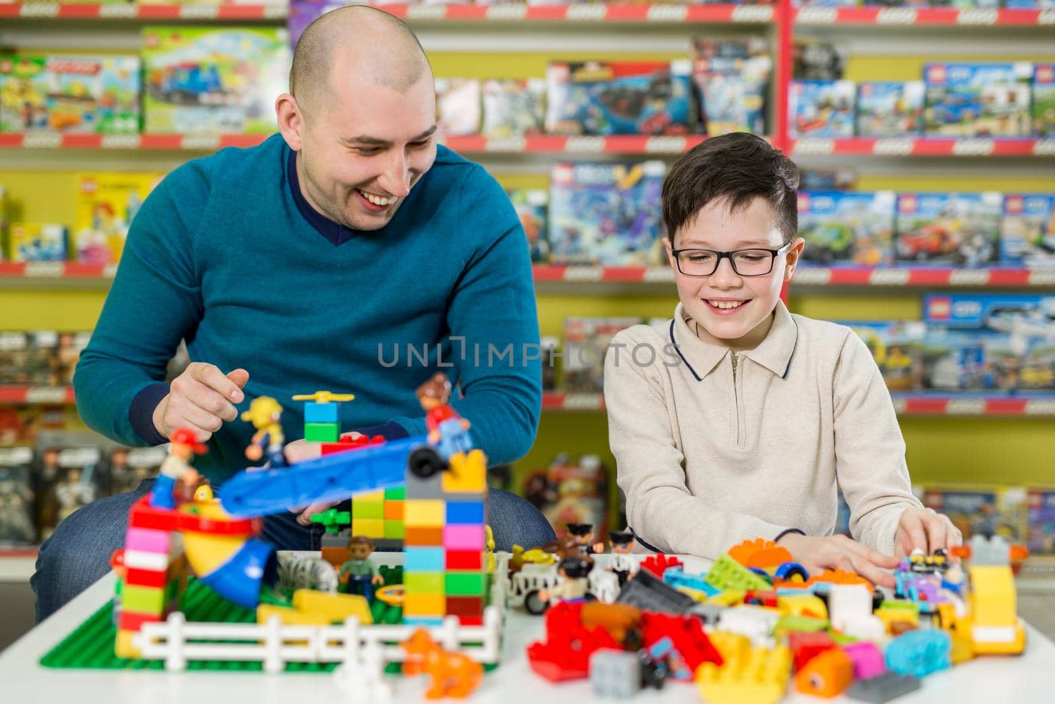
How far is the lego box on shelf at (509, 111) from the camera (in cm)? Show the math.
Endpoints: (482, 107), (544, 107)
Physical size: about 18.0 cm
Size in the image = 544 - 482 = 62 px
Focal length: about 980 px
Depth = focal length * physical size / size in the image = 980 * 18.0 / 62 = 284.5 cm
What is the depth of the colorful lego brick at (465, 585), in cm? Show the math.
Endpoints: (444, 583), (485, 584)
Physical size: about 3.5 cm
Size in the image = sqrt((485 - 444)^2 + (584 - 583)^2) = 41 px
Depth = focal length * physical size / size in the image = 980 * 3.5 / 41 = 83.7 cm
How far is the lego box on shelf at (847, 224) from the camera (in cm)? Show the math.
Endpoints: (798, 228), (893, 228)
Physical size: about 27.5 cm
Size in the image = 893 - 798 = 95 px
Depth = focal length * physical size / size in the image = 980 * 27.5 / 95 = 283.7 cm
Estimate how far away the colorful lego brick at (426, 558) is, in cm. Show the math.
Endpoints: (403, 558), (444, 558)
Physical size: about 3.5 cm
Size in the image = 444 - 403 = 41 px
Depth = focal length * physical size / size in the image = 980 * 3.5 / 41 = 83.7 cm
